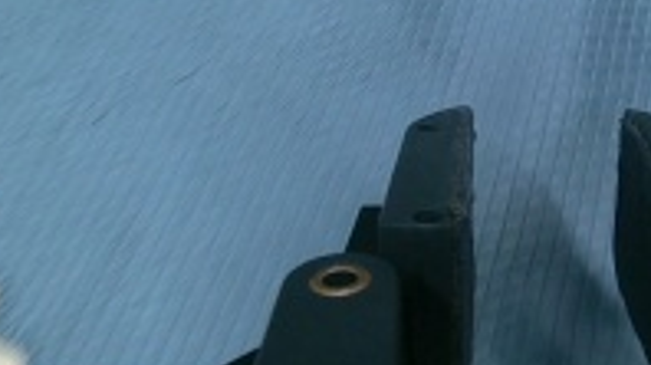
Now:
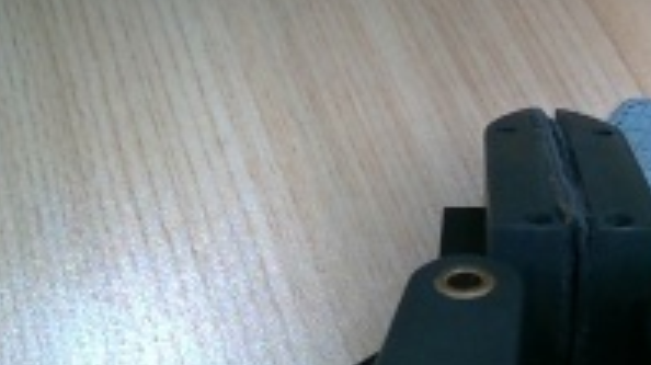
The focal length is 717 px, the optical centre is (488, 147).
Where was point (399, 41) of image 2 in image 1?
out of view
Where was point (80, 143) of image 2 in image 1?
out of view
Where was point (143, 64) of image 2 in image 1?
out of view
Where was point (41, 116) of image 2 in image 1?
out of view
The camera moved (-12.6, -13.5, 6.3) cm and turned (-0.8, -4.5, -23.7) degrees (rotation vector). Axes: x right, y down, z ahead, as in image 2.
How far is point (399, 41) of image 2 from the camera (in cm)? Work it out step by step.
In image 1: out of view, so can't triangulate
Depth by eye ≈ 12.6 cm
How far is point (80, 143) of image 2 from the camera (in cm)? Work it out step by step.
In image 1: out of view, so can't triangulate
Depth by eye ≈ 11.1 cm
